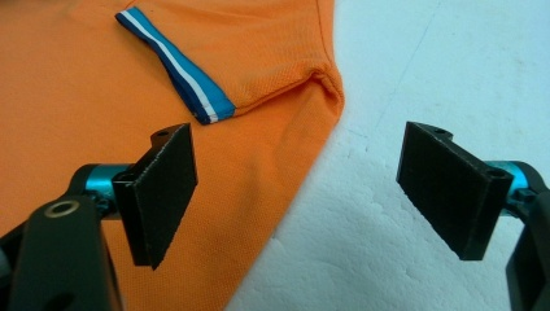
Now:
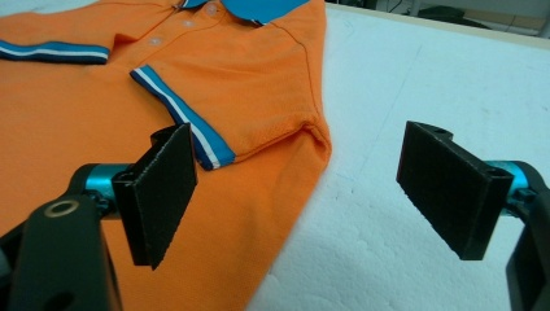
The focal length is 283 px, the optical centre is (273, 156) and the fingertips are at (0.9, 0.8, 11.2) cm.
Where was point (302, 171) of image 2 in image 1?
[311, 126]
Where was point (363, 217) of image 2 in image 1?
[378, 177]
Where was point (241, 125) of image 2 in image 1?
[242, 74]
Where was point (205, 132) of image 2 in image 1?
[201, 82]
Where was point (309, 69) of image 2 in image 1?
[319, 12]
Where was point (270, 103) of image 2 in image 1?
[275, 50]
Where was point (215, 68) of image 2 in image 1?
[213, 11]
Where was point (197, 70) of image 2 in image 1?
[192, 13]
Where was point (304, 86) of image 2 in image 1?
[313, 31]
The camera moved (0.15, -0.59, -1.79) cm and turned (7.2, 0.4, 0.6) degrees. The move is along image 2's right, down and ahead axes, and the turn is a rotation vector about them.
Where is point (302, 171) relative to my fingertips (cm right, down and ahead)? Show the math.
Match in image 1: (311, 126)
Lens distortion: small
Without the rotation = (311, 126) rotated by (-7.2, -0.4, -0.6) degrees = (309, 161)
Disparity in y = 161 - 171 = -10 px
Pixels from centre = 161 - 156 = 5 px
Depth = (focal length * move down - pixels from centre * move ahead) / disparity = (283 * (-0.59) - 5 * (-1.79)) / (-10) = (-166.97 - (-8.95)) / (-10) = -158.02 / (-10) = 15.8 cm
Right of the camera = (x - centre x) * depth / focal length = (302 - 273) * 15.8 / 283 = 1.6 cm
Down from the camera = (y - centre y) * depth / focal length = (171 - 156) * 15.8 / 283 = 0.8 cm
From the fingertips = (right, down, depth) - fingertips = (1.6, 0.8, 15.8) - (0.9, 0.8, 11.2) = (0.7, 0.0, 4.6) cm
Between the fingers? no
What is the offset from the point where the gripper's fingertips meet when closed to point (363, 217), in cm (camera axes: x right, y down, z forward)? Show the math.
Match in image 1: (378, 177)
Lens distortion: small
Without the rotation = (378, 177) rotated by (-7.2, -0.4, -0.6) degrees = (378, 212)
Disparity in x = 378 - 363 = 15 px
Pixels from centre = 378 - 273 = 105 px
Depth = (focal length * move right - pixels from centre * move ahead) / disparity = (283 * 0.15 - 105 * (-1.79)) / 15 = (42.45 - (-187.95)) / 15 = 230.4 / 15 = 15.4 cm
Right of the camera = (x - centre x) * depth / focal length = (363 - 273) * 15.4 / 283 = 4.9 cm
Down from the camera = (y - centre y) * depth / focal length = (217 - 156) * 15.4 / 283 = 3.3 cm
From the fingertips = (right, down, depth) - fingertips = (4.9, 3.3, 15.4) - (0.9, 0.8, 11.2) = (4.0, 2.5, 4.2) cm
Between the fingers? no
